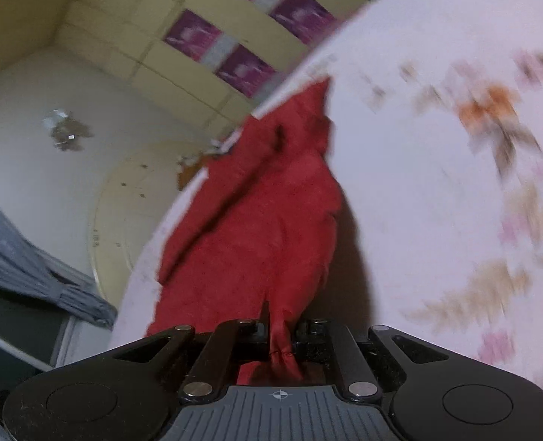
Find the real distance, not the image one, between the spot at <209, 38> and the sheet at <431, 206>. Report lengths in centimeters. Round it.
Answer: They're about 256 centimeters apart.
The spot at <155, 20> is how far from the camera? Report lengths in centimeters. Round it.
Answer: 188 centimeters.
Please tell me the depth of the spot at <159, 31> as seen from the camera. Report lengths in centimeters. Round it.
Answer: About 196 centimeters from the camera.
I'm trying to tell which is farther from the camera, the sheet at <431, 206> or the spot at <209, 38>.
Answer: It would be the spot at <209, 38>.
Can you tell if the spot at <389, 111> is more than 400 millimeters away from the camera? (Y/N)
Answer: N
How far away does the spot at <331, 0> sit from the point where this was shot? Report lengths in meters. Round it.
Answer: Roughly 1.82 meters from the viewpoint.
